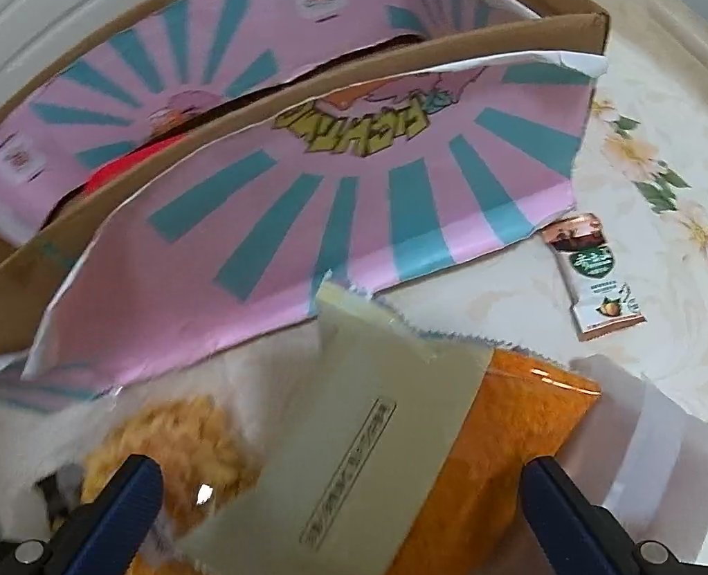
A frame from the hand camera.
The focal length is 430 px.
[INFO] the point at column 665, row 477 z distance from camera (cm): 9.3
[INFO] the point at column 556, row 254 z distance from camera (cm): 17.0
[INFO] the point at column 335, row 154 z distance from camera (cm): 11.5
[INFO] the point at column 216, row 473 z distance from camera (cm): 13.7
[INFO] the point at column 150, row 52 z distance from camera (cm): 20.3
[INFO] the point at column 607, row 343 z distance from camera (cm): 14.9
